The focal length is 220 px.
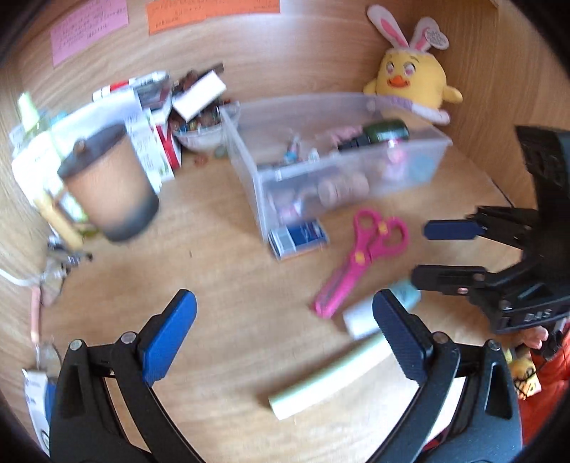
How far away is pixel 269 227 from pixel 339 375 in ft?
0.44

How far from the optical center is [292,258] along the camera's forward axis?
0.635 feet

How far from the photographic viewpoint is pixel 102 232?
184 millimetres

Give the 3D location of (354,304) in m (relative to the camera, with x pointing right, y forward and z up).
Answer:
(0.056, 0.163, -0.060)

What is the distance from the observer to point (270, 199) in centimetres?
16.7

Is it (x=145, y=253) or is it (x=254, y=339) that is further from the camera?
(x=145, y=253)

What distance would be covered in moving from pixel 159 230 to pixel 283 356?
0.18m

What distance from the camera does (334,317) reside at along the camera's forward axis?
6.22 inches

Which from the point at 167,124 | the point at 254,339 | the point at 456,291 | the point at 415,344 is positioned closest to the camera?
the point at 415,344

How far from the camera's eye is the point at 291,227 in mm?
206

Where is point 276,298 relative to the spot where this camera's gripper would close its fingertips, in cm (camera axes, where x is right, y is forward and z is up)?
(-0.7, 3.9, -2.0)

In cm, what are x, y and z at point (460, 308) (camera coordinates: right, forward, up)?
(16.7, 14.9, -7.4)

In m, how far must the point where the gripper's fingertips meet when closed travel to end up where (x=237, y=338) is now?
0.06

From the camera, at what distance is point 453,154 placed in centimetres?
32.0

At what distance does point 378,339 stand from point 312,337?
0.160ft

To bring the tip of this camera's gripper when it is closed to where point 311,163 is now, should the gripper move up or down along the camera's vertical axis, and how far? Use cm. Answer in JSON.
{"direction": "up", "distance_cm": 8.4}

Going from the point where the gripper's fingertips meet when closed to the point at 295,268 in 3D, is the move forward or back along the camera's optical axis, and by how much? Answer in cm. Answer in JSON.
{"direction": "forward", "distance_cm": 5.7}

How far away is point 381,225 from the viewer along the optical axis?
0.671ft

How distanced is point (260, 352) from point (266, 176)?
0.13 m

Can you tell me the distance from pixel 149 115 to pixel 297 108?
0.641ft

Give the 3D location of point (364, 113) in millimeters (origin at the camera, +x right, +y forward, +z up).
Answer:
(133, 312, 195)

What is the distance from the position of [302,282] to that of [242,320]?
5.8 centimetres

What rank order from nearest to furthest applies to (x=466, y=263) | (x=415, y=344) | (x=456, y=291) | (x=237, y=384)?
1. (x=415, y=344)
2. (x=456, y=291)
3. (x=237, y=384)
4. (x=466, y=263)

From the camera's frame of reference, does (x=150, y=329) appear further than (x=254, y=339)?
No

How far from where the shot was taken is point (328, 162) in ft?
0.52

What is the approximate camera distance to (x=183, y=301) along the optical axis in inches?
3.62
